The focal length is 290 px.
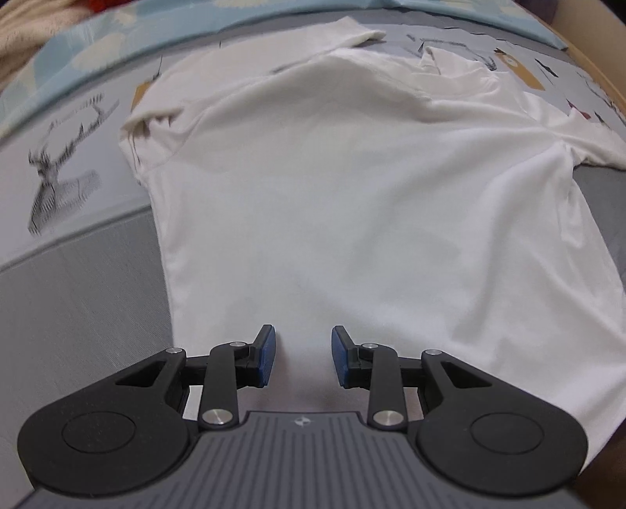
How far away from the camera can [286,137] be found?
0.229 m

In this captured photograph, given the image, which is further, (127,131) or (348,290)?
(127,131)

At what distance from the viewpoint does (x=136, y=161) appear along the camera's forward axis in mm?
243

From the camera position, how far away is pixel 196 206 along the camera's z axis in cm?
21.0

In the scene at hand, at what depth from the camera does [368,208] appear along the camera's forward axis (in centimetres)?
21.1

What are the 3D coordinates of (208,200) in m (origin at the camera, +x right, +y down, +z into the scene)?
(-0.074, -0.047, 0.212)

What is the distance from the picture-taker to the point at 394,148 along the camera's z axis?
0.228 meters

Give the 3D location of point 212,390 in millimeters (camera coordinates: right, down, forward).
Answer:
(-25, 35, 72)

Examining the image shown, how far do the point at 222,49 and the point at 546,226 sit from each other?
485mm

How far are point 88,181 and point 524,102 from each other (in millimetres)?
597

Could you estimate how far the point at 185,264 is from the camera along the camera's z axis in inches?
8.01

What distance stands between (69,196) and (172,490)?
1.142ft

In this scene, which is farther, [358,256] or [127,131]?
[127,131]

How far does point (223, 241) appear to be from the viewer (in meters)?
0.205

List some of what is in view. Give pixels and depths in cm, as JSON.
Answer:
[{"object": "grey bedsheet", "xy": [78, 305], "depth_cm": 20.1}]

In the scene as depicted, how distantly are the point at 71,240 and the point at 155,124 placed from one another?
15.0cm

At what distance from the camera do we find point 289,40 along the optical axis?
0.352 metres

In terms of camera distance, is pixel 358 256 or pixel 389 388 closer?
pixel 389 388
